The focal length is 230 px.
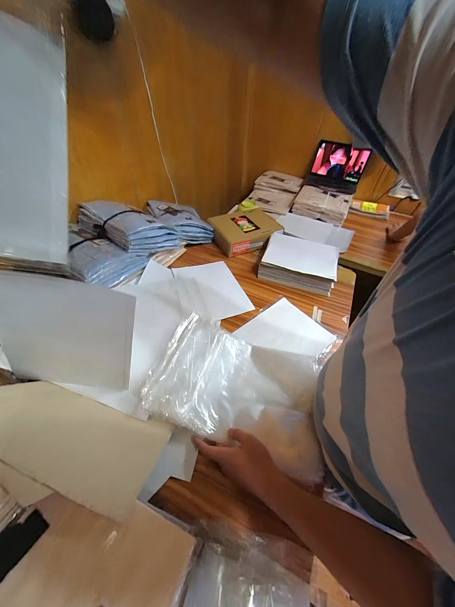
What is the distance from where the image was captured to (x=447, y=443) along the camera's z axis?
0.573 feet

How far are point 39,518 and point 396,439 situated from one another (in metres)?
0.415

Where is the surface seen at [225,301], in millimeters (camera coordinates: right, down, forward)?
(-5, -5, 727)

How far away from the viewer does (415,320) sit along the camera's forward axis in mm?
213

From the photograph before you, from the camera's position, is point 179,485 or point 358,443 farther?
point 179,485

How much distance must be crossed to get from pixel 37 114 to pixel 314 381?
0.650m

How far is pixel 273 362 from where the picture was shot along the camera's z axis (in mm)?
582

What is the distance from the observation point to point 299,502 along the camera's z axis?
350 millimetres

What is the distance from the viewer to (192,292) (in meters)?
0.719

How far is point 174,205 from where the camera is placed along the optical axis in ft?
3.149

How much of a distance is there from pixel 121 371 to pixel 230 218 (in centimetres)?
74.5

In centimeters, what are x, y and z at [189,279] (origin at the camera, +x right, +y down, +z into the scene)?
(-12.7, -8.1, 75.8)

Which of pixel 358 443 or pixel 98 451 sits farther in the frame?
pixel 98 451

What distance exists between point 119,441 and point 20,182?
403 mm

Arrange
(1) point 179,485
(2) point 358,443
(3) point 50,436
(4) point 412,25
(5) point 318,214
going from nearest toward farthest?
(4) point 412,25 < (2) point 358,443 < (3) point 50,436 < (1) point 179,485 < (5) point 318,214

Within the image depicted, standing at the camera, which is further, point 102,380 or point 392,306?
point 102,380

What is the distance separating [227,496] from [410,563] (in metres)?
0.266

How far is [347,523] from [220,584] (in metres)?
0.191

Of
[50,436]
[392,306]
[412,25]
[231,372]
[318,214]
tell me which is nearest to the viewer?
[412,25]

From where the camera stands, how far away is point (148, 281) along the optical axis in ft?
2.355

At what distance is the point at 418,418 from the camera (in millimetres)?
199

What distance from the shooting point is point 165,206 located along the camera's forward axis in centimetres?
92.3

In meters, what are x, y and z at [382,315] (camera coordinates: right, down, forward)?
(0.185, 0.014, 0.268)
